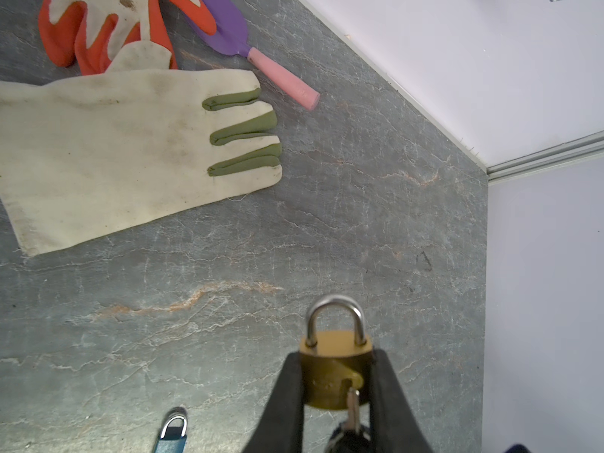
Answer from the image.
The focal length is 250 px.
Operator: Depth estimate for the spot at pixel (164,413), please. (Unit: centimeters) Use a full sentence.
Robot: The spot at pixel (164,413) appears at a camera distance of 26.0 centimetres.
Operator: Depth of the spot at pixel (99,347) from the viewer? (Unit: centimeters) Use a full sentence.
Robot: In camera coordinates, the spot at pixel (99,347) has a depth of 24.6 centimetres.
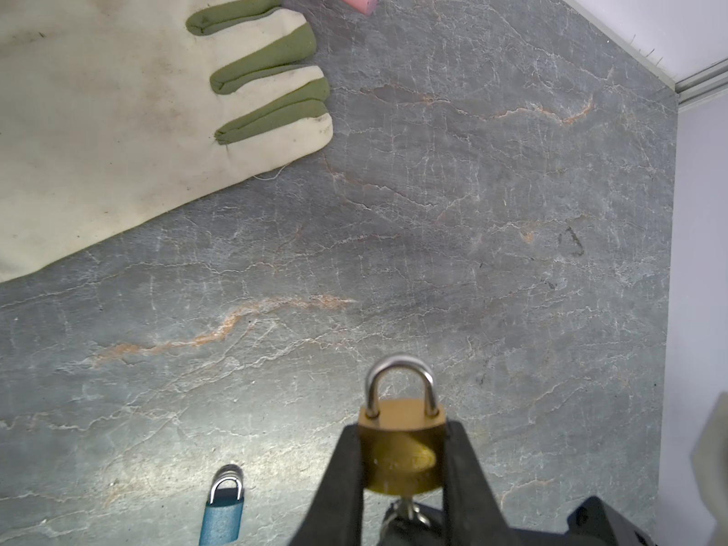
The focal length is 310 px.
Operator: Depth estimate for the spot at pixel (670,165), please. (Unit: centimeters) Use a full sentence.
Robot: The spot at pixel (670,165) appears at a camera distance of 44.3 centimetres.
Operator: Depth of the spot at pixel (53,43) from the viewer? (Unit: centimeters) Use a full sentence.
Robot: In camera coordinates, the spot at pixel (53,43) has a depth of 19.7 centimetres.
